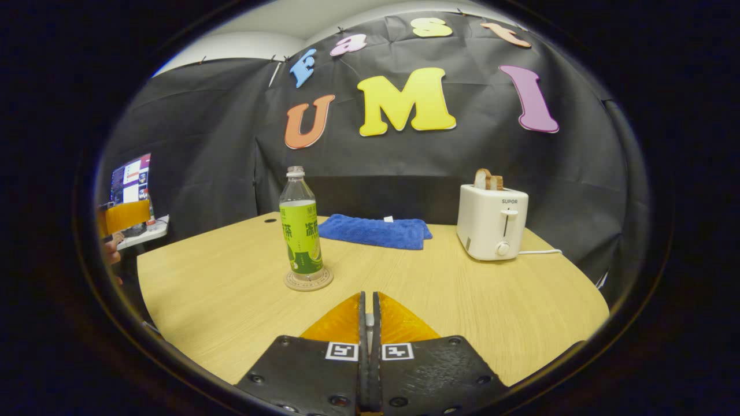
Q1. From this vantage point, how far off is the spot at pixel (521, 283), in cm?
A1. About 23.8 centimetres.

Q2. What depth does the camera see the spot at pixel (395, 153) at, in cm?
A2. About 66.5 centimetres.

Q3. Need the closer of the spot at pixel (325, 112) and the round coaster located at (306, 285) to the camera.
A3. The round coaster located at (306, 285).

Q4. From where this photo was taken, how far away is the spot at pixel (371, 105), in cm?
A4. About 65.6 centimetres.

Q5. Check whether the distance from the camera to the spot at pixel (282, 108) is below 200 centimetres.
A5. Yes.

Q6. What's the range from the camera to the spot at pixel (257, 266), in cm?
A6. About 35.8 centimetres.

